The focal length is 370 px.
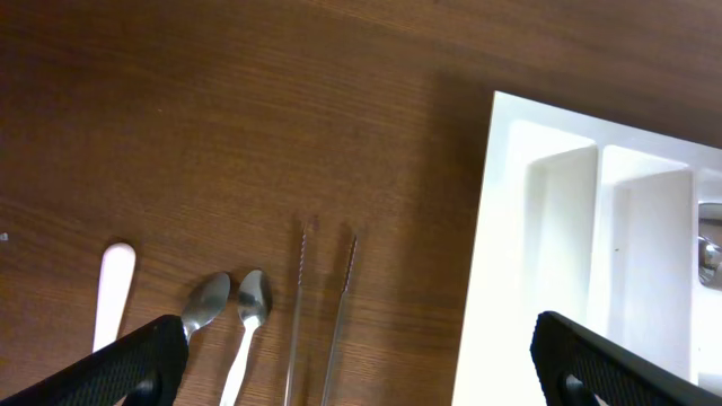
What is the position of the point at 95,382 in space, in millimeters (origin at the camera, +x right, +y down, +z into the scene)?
(-47, 32, 64)

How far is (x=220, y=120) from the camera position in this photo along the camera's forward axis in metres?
0.306

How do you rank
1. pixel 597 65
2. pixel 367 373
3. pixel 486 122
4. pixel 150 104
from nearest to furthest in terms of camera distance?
pixel 367 373 < pixel 150 104 < pixel 486 122 < pixel 597 65

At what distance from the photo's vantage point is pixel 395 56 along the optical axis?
1.108 ft

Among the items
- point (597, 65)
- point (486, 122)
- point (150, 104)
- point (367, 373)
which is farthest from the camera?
point (597, 65)

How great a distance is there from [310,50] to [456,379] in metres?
0.289

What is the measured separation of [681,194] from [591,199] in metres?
0.078

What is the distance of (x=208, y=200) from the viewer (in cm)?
29.1

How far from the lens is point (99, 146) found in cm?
29.0

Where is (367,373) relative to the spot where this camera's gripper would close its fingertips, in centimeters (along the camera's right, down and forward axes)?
(0.5, 9.6, 18.4)

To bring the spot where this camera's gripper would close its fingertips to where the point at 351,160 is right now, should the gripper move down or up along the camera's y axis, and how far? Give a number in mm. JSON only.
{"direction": "up", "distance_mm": 70}

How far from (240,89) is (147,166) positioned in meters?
0.099

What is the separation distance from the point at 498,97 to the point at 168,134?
10.44 inches

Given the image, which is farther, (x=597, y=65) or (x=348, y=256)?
(x=597, y=65)

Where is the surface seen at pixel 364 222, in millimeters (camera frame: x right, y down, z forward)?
(2, 16, 303)

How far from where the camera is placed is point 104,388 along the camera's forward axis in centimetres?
6.6

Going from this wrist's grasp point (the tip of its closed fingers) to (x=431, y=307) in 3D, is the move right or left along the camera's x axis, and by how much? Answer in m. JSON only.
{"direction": "right", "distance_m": 0.057}

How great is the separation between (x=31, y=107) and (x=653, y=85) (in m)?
0.567

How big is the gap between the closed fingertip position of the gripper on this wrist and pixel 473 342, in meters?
0.174

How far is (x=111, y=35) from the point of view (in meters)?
0.310

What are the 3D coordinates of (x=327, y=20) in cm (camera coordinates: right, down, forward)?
(-3.2, -16.9, 33.7)

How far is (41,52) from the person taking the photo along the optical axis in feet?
0.982

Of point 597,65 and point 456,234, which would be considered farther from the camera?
point 597,65

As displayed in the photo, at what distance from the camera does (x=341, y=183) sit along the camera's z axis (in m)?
0.307

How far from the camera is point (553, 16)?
370 mm

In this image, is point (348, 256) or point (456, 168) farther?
point (456, 168)

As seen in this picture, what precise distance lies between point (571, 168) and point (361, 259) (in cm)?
18.6
